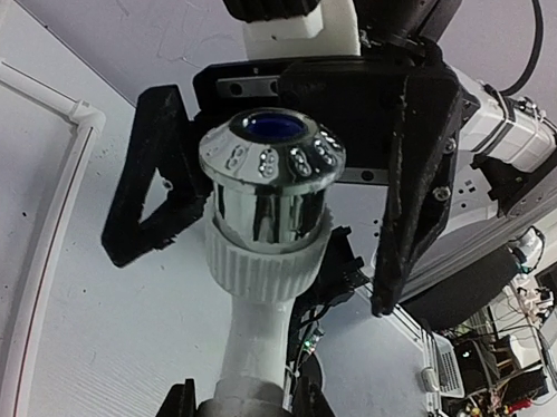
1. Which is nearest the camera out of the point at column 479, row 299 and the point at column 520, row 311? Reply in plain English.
The point at column 479, row 299, by the look of it.
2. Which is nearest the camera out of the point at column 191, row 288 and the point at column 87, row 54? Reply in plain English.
The point at column 191, row 288, by the look of it.
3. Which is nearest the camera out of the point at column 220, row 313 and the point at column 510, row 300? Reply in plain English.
The point at column 220, row 313, by the look of it.
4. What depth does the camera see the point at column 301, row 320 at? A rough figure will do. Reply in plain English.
21 inches or so.
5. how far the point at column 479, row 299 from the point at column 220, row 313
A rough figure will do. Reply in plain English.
Around 55 inches, point to point.
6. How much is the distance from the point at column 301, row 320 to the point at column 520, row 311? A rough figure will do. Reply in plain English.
I get 98 inches.
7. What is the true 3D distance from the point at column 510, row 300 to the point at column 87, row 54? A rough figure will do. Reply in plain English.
That's roughly 116 inches.
